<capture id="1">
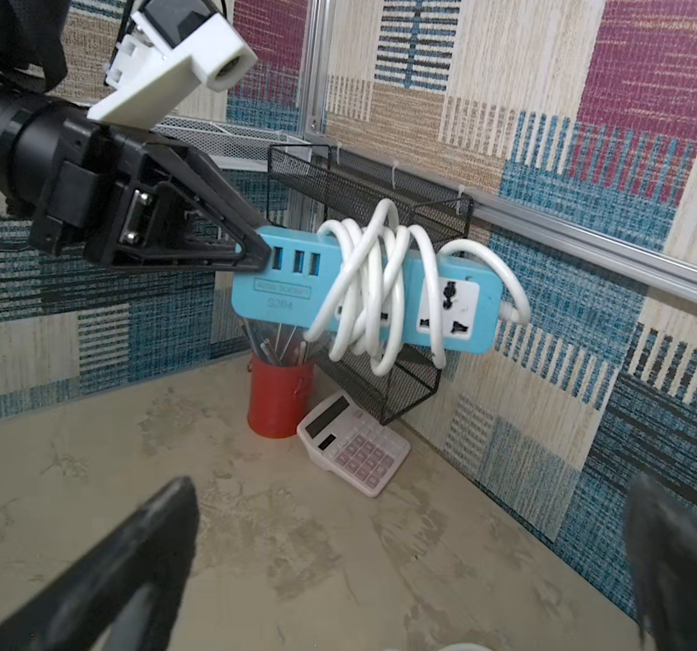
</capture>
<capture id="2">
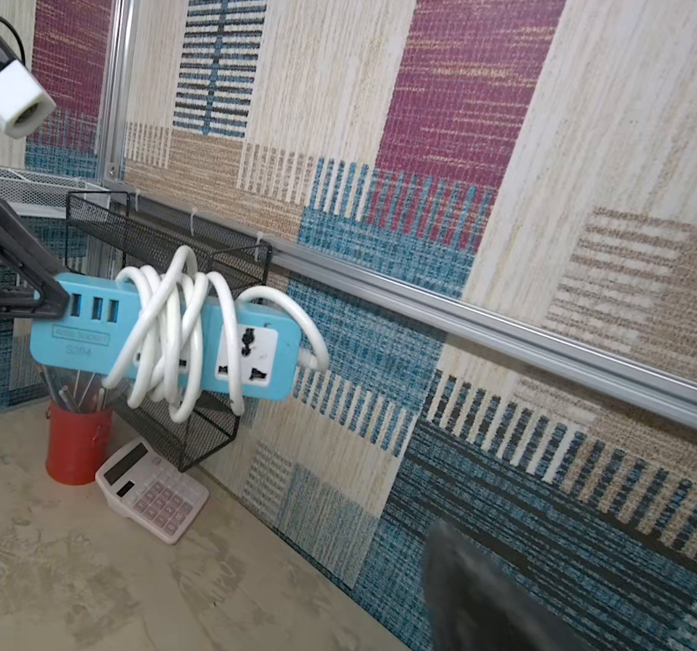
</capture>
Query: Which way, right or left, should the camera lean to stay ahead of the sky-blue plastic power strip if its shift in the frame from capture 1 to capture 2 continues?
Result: left
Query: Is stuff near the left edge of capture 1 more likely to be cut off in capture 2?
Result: yes
